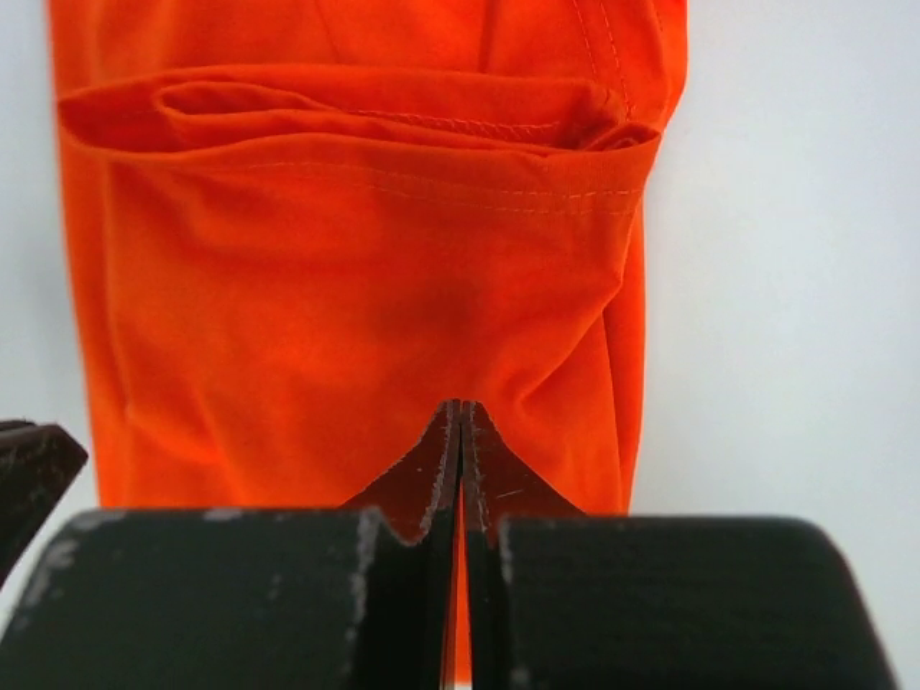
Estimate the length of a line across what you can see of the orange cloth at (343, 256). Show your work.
Actual size: about 19.4 cm
Endpoints: (69, 256), (641, 256)
Size in the image = 641 - 69 = 572 px
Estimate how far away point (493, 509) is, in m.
0.078
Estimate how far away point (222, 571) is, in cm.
3.2
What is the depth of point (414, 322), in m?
0.178
